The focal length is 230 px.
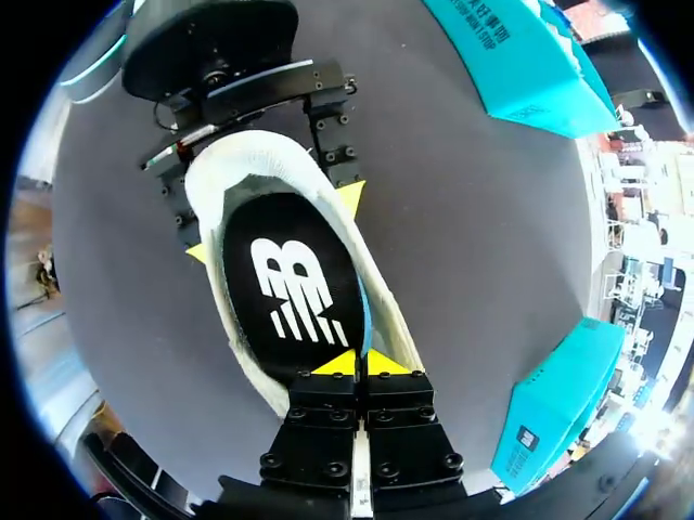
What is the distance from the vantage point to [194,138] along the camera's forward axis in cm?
8.4

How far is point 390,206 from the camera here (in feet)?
0.62

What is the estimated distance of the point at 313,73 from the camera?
8.3 cm

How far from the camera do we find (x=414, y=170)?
0.19m

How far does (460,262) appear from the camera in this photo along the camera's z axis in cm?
21.6

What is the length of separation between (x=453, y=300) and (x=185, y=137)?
0.26 metres

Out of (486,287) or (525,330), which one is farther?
(525,330)

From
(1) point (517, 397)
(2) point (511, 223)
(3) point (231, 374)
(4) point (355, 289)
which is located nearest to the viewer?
(4) point (355, 289)

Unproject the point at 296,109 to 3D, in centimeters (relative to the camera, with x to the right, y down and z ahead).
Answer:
(-5.7, -13.5, 15.7)

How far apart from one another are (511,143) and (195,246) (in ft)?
1.13

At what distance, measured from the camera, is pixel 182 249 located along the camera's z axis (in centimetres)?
15.0

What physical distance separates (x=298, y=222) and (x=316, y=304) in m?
0.04

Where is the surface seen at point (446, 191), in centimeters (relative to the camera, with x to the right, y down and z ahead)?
(8.1, -7.2, 20.1)

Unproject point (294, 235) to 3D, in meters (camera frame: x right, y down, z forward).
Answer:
(-0.032, -0.015, 0.105)

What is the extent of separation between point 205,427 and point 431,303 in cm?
29.9

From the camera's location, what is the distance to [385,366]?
9.7 cm

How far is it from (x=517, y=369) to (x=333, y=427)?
0.36m

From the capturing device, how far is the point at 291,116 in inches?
6.20

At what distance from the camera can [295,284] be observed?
109 mm

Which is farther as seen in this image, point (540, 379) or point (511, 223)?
point (540, 379)

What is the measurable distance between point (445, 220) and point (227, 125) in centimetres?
19.3

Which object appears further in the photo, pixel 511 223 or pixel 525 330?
pixel 525 330

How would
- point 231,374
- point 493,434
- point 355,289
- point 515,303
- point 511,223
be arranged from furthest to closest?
point 493,434, point 515,303, point 511,223, point 231,374, point 355,289
